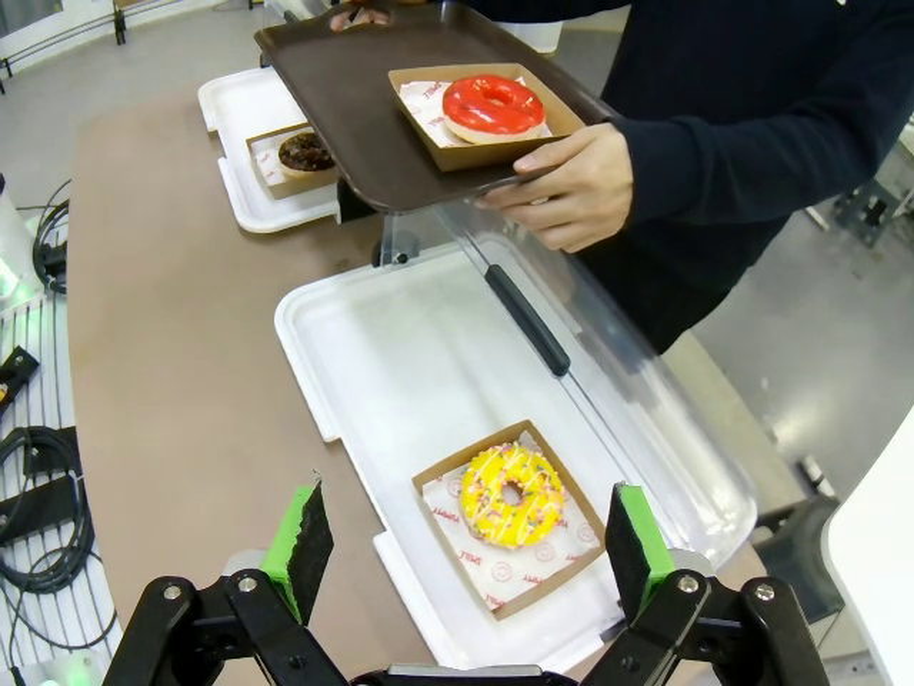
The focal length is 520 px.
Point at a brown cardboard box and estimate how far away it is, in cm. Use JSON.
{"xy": [557, 115], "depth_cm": 44.1}
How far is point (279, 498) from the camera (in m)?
0.443
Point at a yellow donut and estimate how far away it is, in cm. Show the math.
Location: (500, 522)
Edge pixels: (511, 443), (511, 548)
Size in pixels = 548 - 443 = 105 px
True size ≈ 9.4 cm
Depth = focal length * true size / size in pixels = 520 * 9.4 / 105 = 46.6 cm
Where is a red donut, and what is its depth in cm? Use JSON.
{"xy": [490, 107], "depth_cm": 40.4}
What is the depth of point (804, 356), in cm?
189.6
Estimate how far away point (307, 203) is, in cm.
62.9
